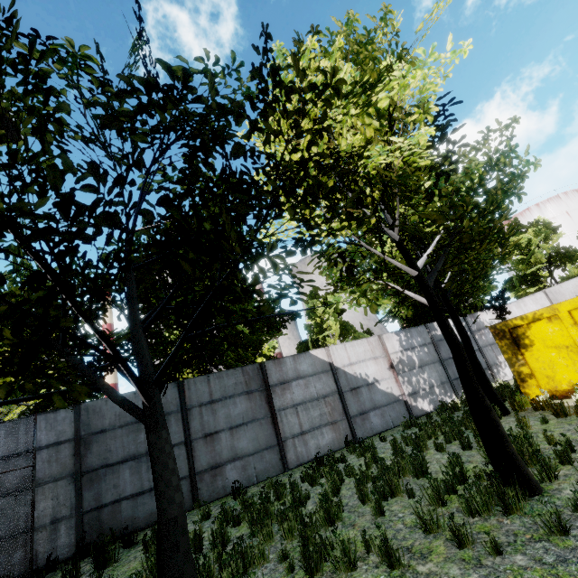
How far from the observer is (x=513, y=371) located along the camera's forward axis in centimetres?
965

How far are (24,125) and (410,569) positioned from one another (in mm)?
5852

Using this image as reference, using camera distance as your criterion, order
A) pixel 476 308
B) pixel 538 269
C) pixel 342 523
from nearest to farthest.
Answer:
1. pixel 342 523
2. pixel 476 308
3. pixel 538 269

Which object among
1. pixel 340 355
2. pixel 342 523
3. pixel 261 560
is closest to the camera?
pixel 261 560

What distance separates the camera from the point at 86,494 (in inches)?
310

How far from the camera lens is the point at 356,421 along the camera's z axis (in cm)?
1128

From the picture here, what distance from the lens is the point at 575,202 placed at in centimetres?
3800

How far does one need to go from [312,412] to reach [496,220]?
8.61 metres

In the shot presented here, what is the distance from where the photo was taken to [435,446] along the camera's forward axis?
7266 mm

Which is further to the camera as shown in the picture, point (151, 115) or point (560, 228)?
point (560, 228)

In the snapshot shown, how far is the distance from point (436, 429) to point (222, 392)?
22.6 feet

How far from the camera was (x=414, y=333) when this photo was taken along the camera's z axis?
14031mm

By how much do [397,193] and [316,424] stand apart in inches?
352

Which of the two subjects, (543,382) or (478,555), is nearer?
(478,555)

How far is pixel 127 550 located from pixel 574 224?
52891 mm

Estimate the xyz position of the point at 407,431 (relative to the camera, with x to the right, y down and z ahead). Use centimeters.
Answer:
(430, 515, 1046)

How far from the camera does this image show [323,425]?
10.8 meters

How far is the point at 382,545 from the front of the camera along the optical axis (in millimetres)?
3803

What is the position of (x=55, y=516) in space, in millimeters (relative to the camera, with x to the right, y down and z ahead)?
(-6103, 5938, 7555)

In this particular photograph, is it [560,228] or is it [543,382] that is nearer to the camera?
[543,382]

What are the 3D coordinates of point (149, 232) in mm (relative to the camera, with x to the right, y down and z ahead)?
(-1547, -626, 3203)

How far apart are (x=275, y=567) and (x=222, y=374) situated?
6382 mm

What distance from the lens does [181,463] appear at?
884cm
